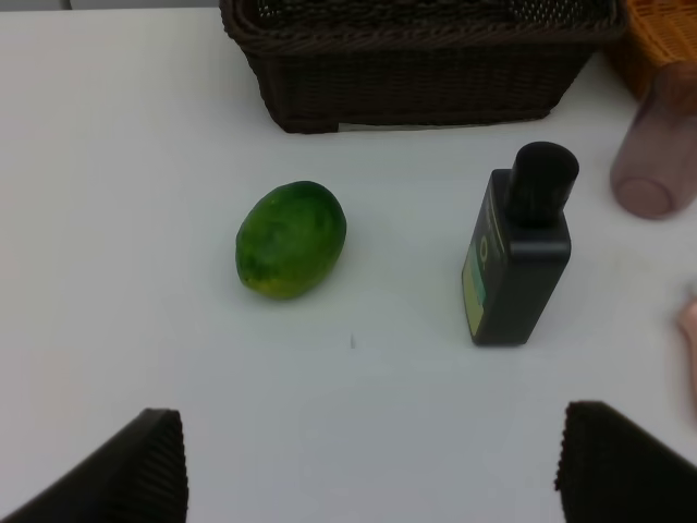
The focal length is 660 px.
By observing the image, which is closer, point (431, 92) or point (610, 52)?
point (431, 92)

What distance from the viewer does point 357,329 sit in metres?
0.432

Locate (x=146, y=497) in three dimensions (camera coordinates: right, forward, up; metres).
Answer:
(-0.032, 0.103, -0.036)

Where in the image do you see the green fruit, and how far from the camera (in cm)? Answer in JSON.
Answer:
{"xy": [290, 239], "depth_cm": 39.2}

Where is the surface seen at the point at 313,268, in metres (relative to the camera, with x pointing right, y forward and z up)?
(-0.025, 0.405, -0.002)

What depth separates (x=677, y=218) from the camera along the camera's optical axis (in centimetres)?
50.7

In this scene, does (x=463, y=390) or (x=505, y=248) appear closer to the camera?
(x=505, y=248)

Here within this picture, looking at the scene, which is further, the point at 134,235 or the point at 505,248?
the point at 134,235

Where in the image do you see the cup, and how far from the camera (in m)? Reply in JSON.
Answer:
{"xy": [653, 153], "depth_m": 0.459}

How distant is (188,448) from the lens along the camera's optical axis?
37.9cm

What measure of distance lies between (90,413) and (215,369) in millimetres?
74

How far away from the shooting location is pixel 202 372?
1.336 feet

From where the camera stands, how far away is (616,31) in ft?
1.516

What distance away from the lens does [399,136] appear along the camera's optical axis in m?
0.539

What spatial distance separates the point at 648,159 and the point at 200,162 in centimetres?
32.6

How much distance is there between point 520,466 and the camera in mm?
387

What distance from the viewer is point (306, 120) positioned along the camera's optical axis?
0.514 m

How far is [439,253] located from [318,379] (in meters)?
0.131

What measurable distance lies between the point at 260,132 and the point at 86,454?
10.84 inches
